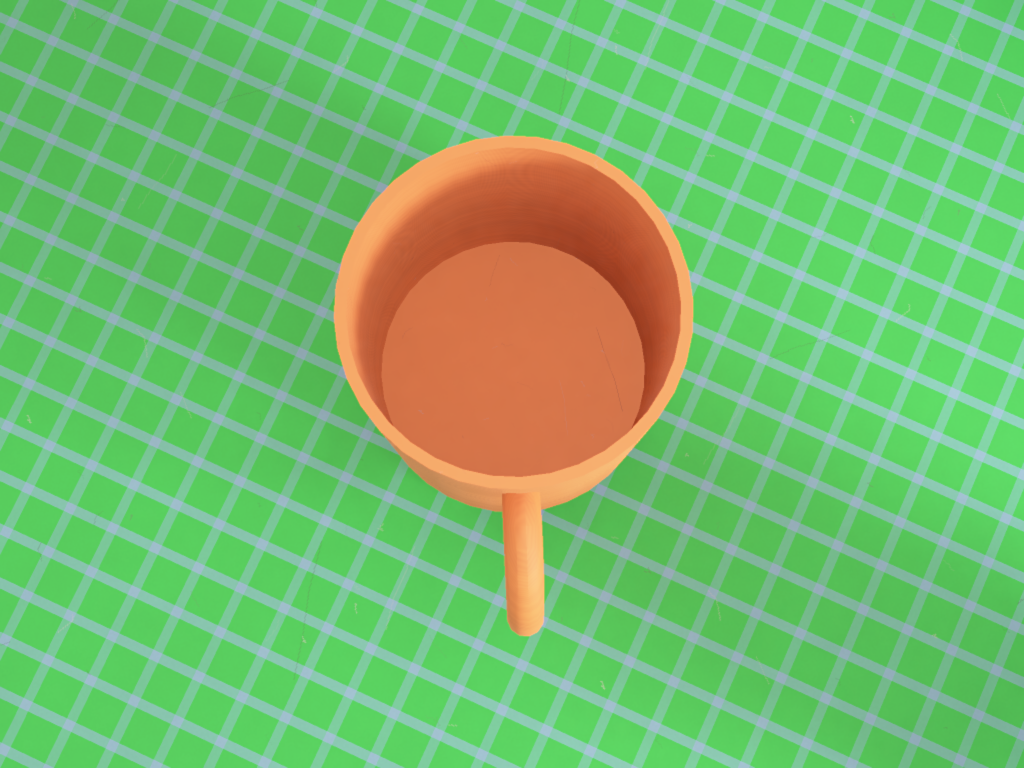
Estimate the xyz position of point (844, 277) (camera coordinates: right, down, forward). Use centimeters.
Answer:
(10.7, -3.4, 48.1)

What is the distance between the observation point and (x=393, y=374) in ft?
1.55

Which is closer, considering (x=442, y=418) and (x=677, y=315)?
(x=677, y=315)

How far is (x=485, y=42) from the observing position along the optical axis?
19.35 inches

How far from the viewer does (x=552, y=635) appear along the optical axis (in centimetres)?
46.5

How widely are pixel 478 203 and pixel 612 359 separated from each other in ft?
0.25

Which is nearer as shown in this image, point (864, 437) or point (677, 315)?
point (677, 315)

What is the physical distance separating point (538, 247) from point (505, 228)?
0.82 inches

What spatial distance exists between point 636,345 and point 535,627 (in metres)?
0.11

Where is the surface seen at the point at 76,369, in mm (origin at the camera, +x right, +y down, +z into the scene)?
(-138, -5, 477)

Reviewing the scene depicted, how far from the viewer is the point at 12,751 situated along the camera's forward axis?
1.510ft

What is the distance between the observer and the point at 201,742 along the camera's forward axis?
1.511 feet

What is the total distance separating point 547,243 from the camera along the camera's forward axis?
474mm

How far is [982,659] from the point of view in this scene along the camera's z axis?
46.4 cm

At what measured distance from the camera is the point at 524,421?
1.543 ft

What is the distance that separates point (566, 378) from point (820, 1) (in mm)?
152

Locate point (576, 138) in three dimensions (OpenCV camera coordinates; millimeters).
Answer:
(21, -80, 487)

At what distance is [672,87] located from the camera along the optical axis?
490 mm

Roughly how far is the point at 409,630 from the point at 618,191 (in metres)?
0.16

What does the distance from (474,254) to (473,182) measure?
7.5 centimetres
